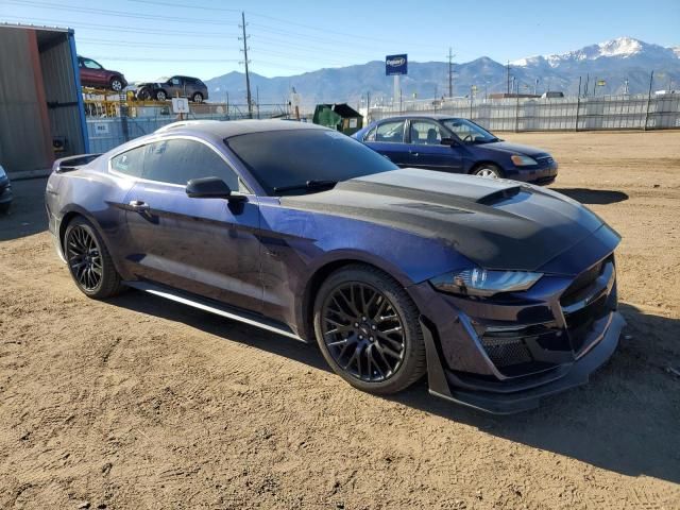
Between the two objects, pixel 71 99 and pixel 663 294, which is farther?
pixel 71 99

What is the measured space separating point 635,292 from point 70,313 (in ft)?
16.0

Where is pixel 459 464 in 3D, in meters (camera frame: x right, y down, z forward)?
(0.58, 1.01, 2.59)

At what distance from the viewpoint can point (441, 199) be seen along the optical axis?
3.37 metres

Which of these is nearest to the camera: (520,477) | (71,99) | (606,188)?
(520,477)

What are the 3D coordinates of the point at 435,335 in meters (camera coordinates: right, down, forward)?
(0.49, 0.41, 2.78)

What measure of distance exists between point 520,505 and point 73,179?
4.55m

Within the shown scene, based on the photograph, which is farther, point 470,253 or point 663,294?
point 663,294

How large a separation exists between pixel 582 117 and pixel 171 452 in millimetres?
35538

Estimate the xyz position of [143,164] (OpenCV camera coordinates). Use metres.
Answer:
(-1.63, -0.75, 4.46)

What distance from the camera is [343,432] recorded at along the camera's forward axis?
9.43 ft

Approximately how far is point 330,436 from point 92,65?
31423 mm

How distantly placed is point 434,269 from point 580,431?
3.75 feet

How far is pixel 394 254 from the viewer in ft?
9.42

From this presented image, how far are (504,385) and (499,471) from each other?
41 cm

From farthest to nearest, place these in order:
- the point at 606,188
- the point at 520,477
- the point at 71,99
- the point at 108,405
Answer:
the point at 71,99
the point at 606,188
the point at 108,405
the point at 520,477

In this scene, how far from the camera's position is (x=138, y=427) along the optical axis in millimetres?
2969

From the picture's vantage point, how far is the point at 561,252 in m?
2.88

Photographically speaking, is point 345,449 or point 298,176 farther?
point 298,176

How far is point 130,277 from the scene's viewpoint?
4543mm

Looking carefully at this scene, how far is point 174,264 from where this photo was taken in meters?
4.07

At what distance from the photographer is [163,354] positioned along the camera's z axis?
12.6 ft

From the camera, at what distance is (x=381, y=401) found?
10.3 ft
